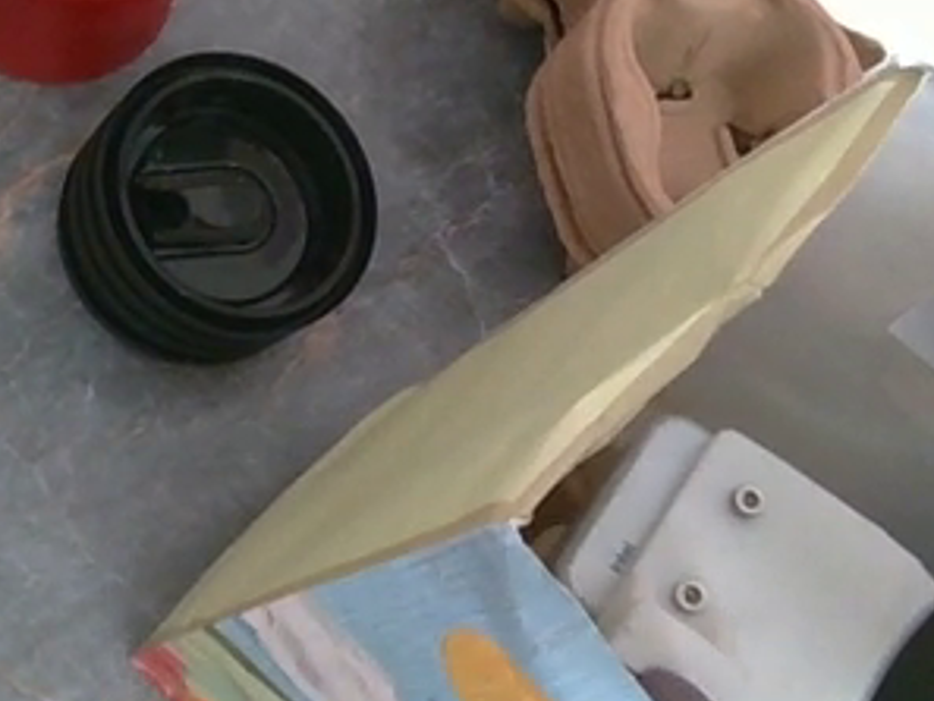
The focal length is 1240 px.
> Turning the photo upside down by spinning it 180 degrees, on which side would the black lid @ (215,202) appear, left or right?
right
> Does the black lid come before or after the image centre in a left-to-right scan?
before
